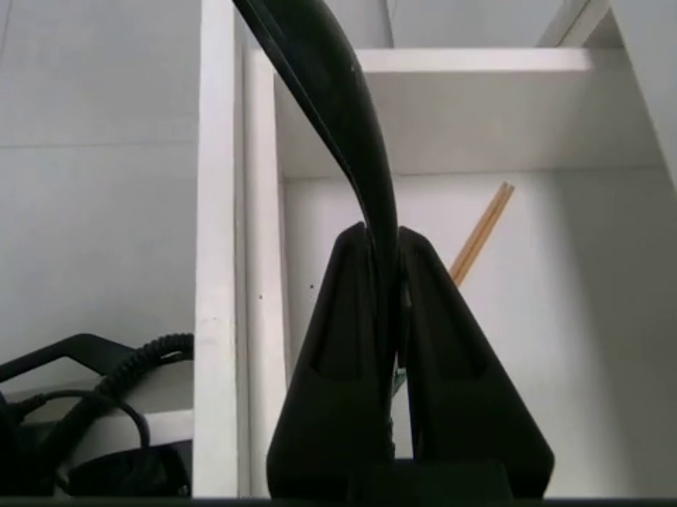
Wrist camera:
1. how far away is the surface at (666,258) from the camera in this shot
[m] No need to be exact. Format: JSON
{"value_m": 0.38}
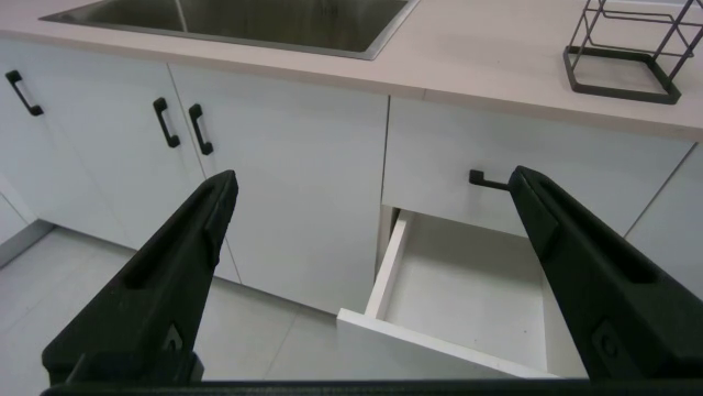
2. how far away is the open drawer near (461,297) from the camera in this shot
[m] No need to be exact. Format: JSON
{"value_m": 0.70}
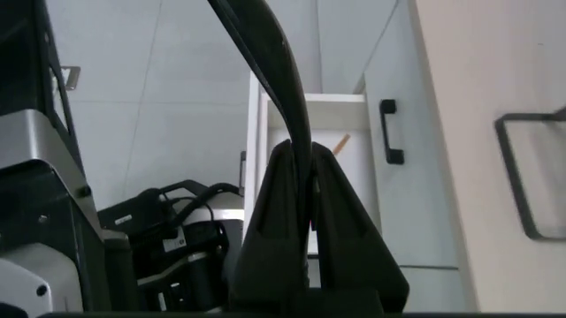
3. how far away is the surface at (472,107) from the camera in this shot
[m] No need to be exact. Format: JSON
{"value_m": 0.28}
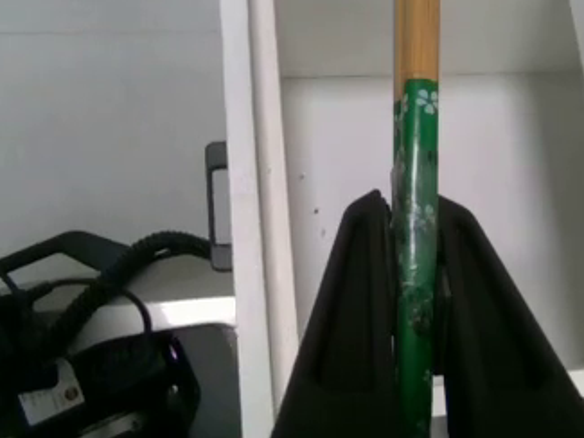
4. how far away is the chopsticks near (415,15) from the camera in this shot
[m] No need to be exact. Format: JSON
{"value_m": 0.11}
